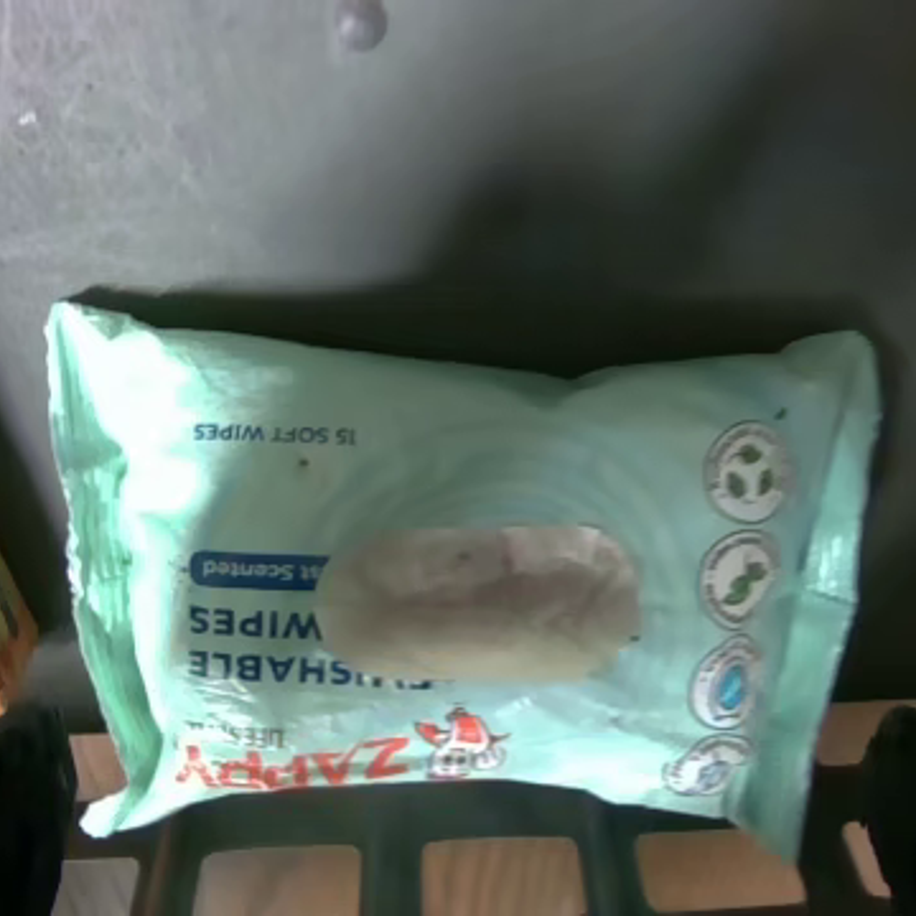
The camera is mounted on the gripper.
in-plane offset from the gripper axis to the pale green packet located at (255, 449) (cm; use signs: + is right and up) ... [-2.7, 2.5]
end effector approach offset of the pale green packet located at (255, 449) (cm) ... 2.9
